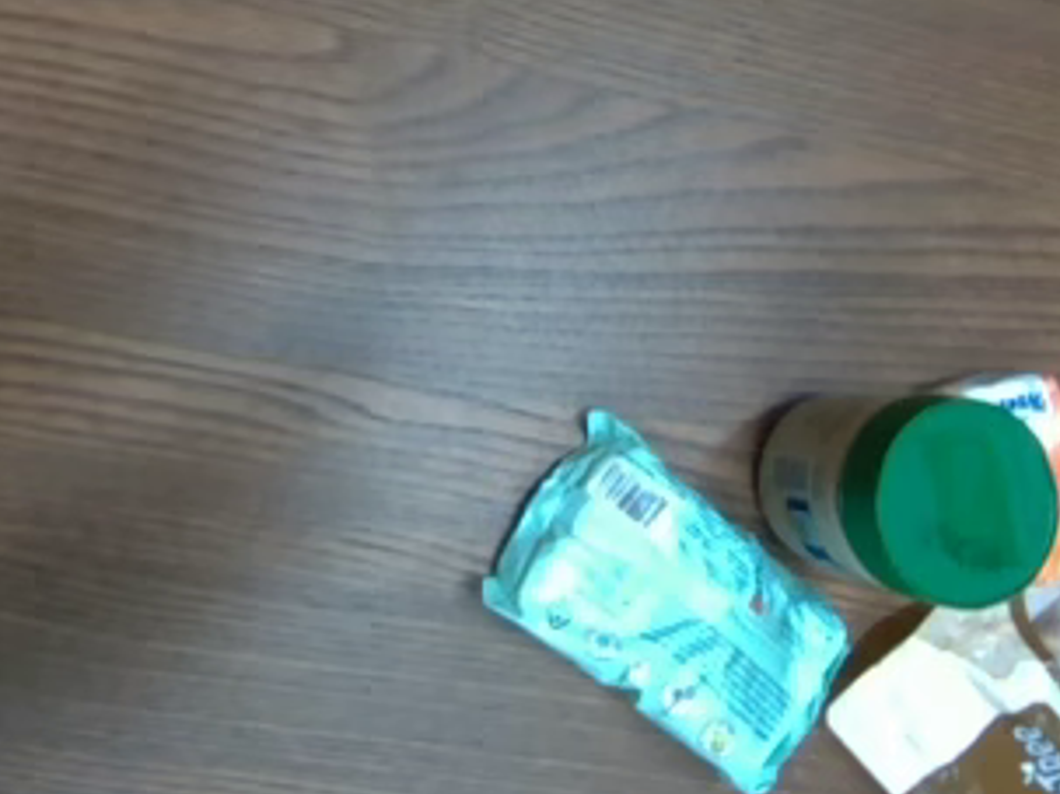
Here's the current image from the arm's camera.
Could you estimate how far the blue-green packet seen at (634, 578) is from the camera? [inches] Reply in plain English.
Answer: I'd estimate 15.4 inches.
Not the length, the width: how wide is the blue-green packet seen at (634, 578)? [inches] Reply in plain English.
Answer: Around 2.7 inches across.
The blue-green packet seen at (634, 578): how long? [inches] Reply in plain English.
Answer: 4.8 inches or so.
